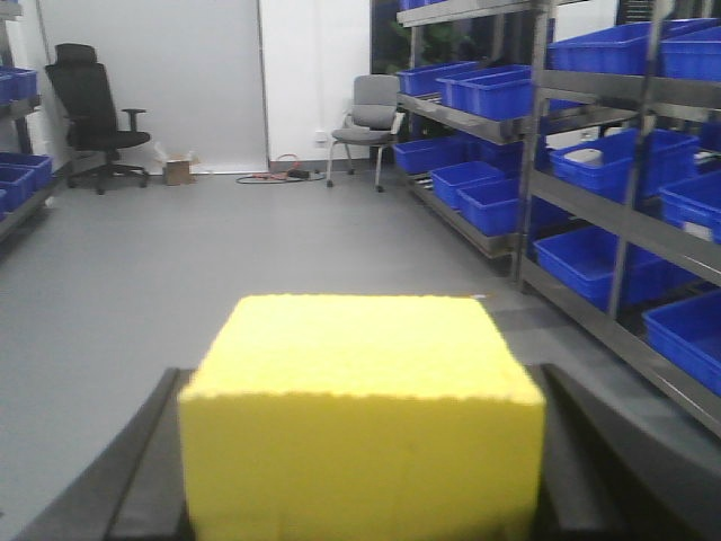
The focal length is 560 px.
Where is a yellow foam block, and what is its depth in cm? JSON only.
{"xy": [361, 418], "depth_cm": 7.2}
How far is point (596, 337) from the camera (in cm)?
215.5
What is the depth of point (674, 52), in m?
1.559
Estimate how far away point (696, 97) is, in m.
1.528
